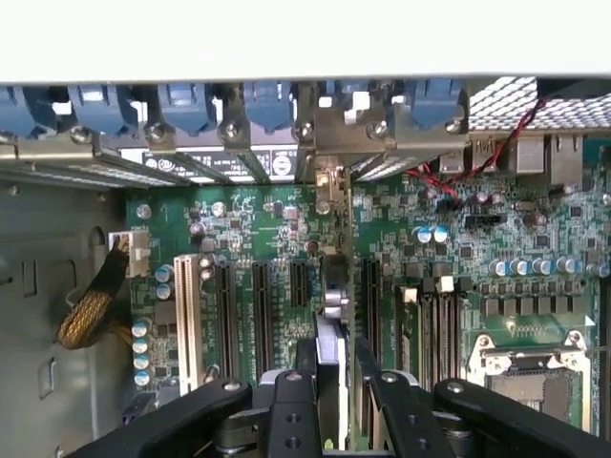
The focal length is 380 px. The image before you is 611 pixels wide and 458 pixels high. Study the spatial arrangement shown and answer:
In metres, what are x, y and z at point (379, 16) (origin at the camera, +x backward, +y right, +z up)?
(-0.060, 0.012, 0.035)

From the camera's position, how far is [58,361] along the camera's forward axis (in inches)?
6.23

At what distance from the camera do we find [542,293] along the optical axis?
8.65 inches

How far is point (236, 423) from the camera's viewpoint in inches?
3.69

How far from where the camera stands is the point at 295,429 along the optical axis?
0.258 feet

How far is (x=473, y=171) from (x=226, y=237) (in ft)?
0.455

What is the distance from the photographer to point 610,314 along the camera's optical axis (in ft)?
0.726

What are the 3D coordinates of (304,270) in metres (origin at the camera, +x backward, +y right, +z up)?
(-0.211, 0.000, -0.021)

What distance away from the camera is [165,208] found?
21.0 cm

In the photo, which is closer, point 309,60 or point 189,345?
point 309,60

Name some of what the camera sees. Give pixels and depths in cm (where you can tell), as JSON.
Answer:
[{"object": "motherboard", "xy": [240, 239], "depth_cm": 21.2}, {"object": "gpu", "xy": [331, 316]}]

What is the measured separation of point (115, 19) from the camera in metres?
0.058

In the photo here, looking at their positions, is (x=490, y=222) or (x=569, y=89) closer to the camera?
(x=569, y=89)

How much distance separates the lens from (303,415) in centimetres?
8.5

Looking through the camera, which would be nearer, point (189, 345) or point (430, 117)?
point (430, 117)

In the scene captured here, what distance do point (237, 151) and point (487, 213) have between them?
0.167 meters

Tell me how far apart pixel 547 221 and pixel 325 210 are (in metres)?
0.131

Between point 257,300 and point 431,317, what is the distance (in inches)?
3.93
